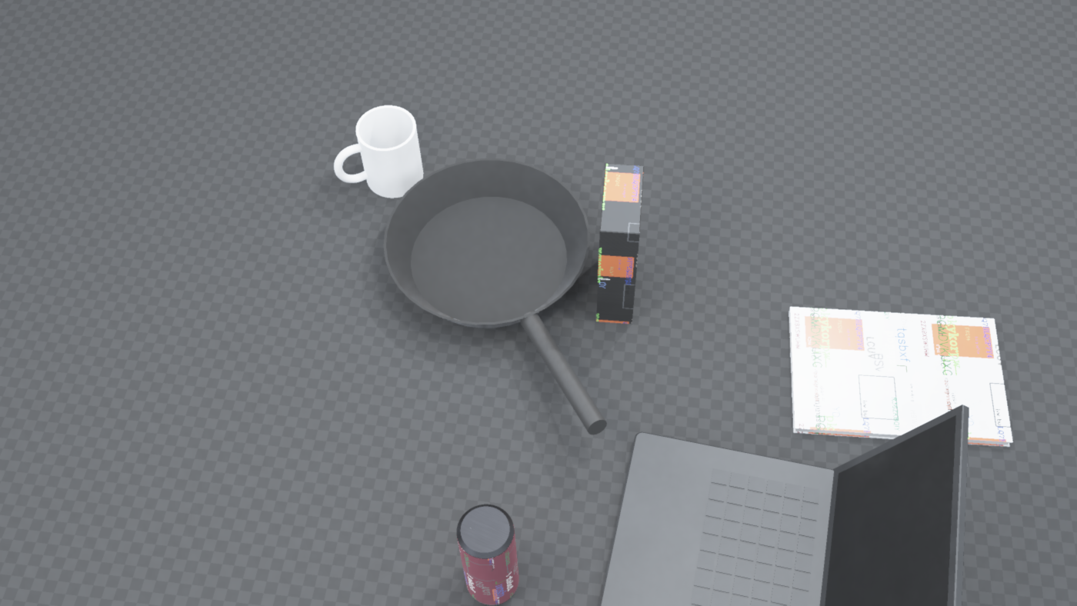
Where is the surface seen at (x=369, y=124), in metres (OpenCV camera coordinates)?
(-0.205, -0.217, 1.439)

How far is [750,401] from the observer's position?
1.30m

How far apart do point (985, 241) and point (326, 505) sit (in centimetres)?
82.5

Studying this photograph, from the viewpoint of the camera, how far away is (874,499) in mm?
1148

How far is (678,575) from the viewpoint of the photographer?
1179 millimetres

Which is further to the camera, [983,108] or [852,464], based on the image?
[983,108]

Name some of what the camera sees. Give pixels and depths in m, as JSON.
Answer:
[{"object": "book", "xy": [895, 374], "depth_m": 1.302}, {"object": "mug", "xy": [385, 164], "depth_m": 1.412}]

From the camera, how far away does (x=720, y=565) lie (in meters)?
1.18

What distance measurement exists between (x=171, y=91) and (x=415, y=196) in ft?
1.32

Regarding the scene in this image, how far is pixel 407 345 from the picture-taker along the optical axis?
4.421 ft

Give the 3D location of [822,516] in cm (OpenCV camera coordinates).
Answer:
(29.1, 21.8, 121.1)

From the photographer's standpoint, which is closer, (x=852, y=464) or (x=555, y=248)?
(x=852, y=464)

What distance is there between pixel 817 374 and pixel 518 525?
0.37 metres

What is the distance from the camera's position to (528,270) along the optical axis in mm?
1397

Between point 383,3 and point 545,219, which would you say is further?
point 383,3

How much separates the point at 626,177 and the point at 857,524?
42.3 centimetres

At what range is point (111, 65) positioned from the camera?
5.252ft

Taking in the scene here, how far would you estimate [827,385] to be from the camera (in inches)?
51.01
